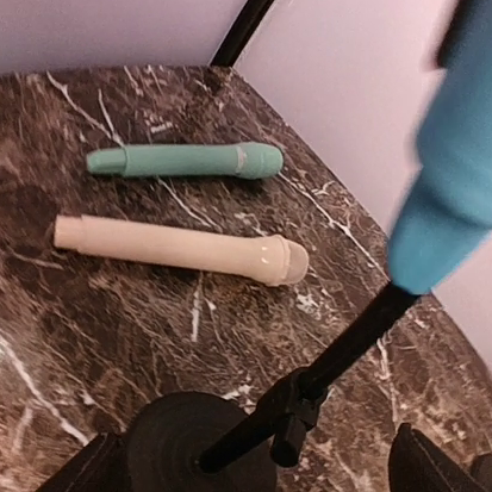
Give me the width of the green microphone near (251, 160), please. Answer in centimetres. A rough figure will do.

3 cm

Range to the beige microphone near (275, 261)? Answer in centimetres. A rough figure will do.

37 cm

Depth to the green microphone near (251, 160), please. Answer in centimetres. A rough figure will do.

46 cm

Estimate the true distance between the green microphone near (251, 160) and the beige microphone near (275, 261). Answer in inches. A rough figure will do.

6 in

